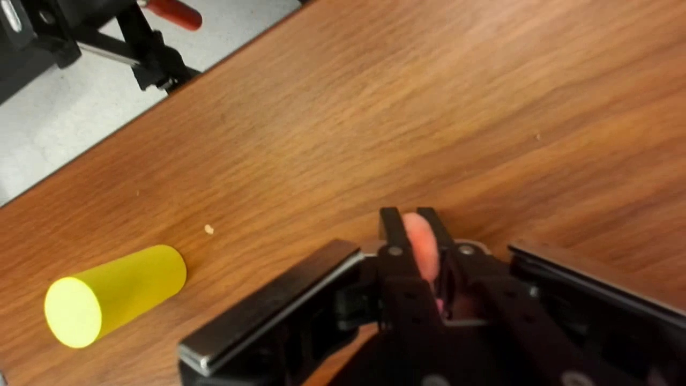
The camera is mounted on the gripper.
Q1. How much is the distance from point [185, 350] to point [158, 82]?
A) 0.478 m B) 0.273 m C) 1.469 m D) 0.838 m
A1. B

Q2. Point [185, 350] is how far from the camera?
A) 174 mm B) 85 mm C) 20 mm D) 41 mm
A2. B

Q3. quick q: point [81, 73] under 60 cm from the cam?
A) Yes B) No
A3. B

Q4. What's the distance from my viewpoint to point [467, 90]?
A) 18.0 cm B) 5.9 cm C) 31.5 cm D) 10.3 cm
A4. A

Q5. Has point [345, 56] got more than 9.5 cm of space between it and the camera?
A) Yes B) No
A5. A

